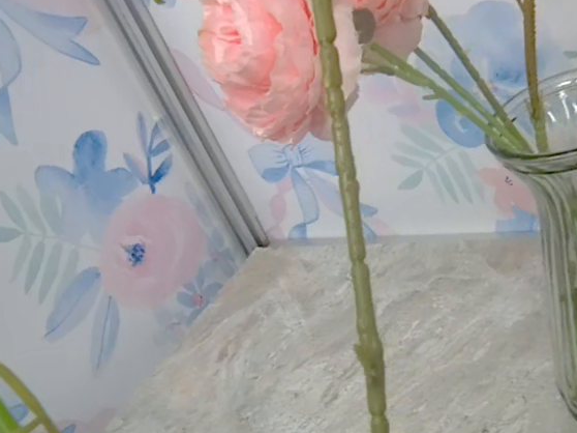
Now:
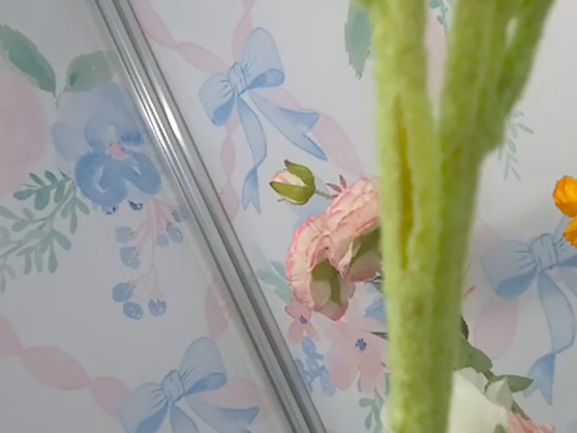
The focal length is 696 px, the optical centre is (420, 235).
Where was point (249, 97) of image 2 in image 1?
out of view
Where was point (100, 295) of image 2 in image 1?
out of view
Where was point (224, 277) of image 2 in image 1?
out of view
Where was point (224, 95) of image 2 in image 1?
out of view
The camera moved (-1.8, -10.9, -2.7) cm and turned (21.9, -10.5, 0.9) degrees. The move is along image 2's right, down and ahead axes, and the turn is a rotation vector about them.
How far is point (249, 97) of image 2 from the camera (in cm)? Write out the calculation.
Match in image 1: out of view, so can't triangulate
Depth by eye ~ 79.5 cm
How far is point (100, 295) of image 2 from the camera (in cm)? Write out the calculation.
Match in image 1: out of view, so can't triangulate
Depth by eye ~ 76.0 cm
